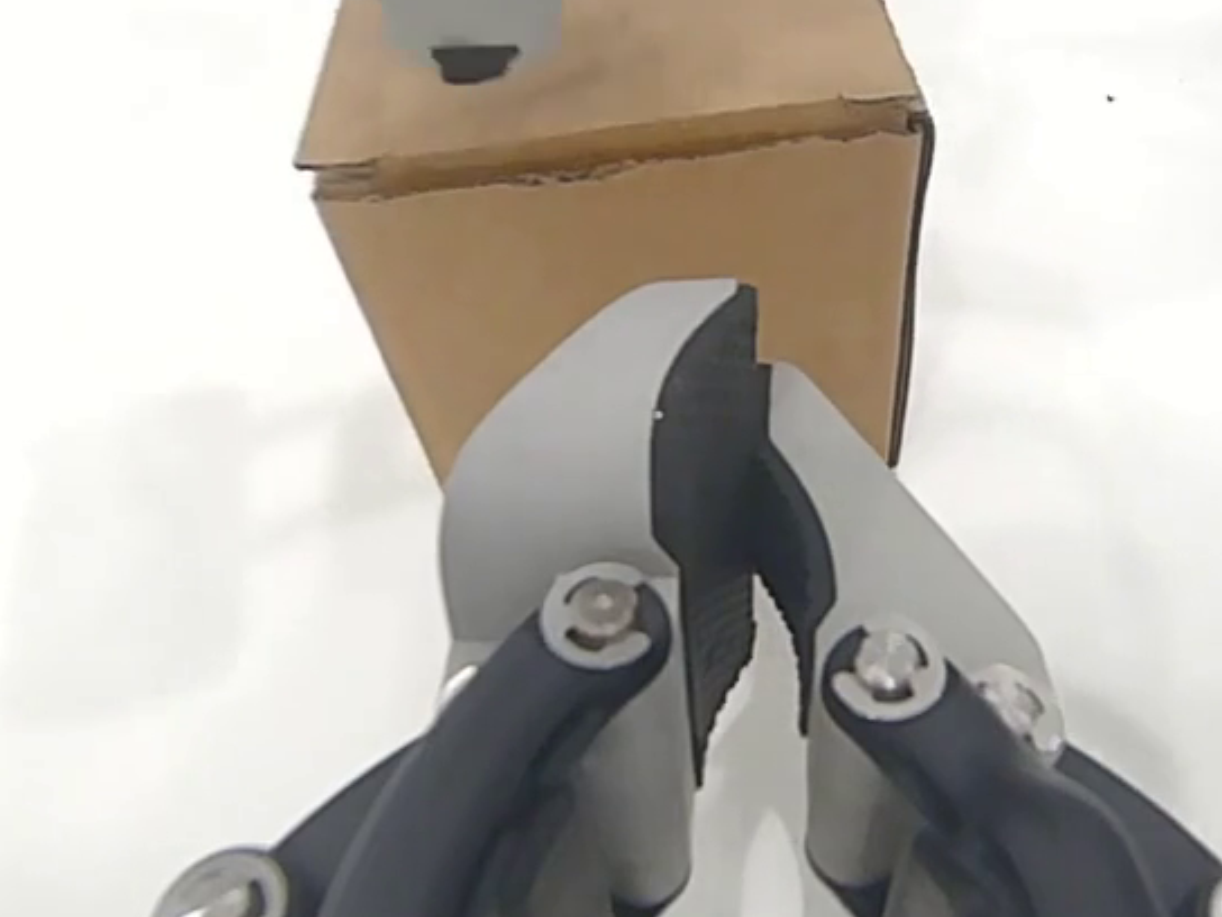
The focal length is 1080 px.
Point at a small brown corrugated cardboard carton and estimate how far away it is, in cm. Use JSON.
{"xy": [722, 113], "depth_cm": 14.5}
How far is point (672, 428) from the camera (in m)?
0.099
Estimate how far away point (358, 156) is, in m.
0.144
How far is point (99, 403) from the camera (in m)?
0.228
